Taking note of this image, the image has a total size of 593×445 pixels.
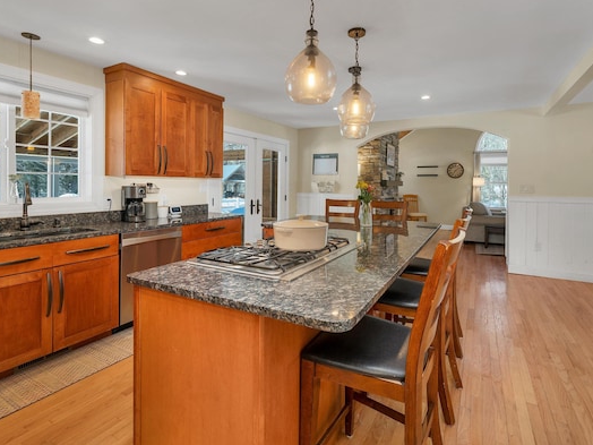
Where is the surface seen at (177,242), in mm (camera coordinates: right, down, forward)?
(-1075, 183, 3265)

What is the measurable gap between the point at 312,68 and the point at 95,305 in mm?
2282

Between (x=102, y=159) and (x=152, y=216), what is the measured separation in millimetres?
692

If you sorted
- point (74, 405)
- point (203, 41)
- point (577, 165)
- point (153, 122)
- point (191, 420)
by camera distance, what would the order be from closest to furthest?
point (191, 420) < point (74, 405) < point (203, 41) < point (153, 122) < point (577, 165)

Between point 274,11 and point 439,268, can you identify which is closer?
point 439,268

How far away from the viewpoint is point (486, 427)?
177 centimetres

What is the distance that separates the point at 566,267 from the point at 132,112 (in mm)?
5404

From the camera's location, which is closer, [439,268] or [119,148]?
[439,268]

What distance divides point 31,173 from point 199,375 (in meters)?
2.74

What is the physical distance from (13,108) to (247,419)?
3071 millimetres

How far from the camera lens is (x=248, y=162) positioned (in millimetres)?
5463

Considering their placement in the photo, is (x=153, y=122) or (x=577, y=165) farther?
(x=577, y=165)

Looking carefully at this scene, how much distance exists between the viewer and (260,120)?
5.64 metres

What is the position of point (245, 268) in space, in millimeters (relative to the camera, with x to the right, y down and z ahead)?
(-196, 178, 1380)

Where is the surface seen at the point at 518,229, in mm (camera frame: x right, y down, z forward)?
(3080, 93, 4789)

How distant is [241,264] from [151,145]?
2.49 metres

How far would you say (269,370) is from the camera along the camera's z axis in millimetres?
1119

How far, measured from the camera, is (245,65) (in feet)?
10.8

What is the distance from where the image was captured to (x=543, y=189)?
4.61m

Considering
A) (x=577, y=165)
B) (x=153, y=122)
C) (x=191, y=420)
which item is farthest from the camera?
(x=577, y=165)

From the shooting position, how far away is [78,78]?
3.17m

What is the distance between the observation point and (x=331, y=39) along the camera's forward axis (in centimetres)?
266

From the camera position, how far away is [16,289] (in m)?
2.25
